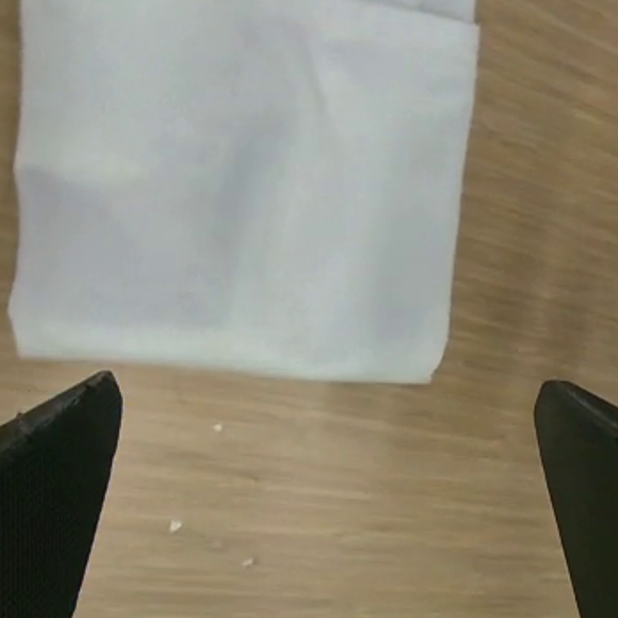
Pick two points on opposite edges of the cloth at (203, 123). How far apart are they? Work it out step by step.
Actual size ≈ 21.4 cm
Edges: (21, 111), (465, 142)
Size in pixels = √((465 − 21)² + (142 − 111)²) = 445 px
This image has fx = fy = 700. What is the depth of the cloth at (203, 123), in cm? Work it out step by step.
Distance from the camera = focal length × actual size ÷ size in pixels = 700 × 21.4 ÷ 445 = 33.7 cm
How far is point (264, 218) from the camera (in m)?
0.32
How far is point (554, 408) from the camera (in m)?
0.14
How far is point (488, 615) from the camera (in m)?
0.43
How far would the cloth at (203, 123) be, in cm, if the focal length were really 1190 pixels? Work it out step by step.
Distance from the camera = focal length × actual size ÷ size in pixels = 1190 × 21.4 ÷ 445 = 57.2 cm
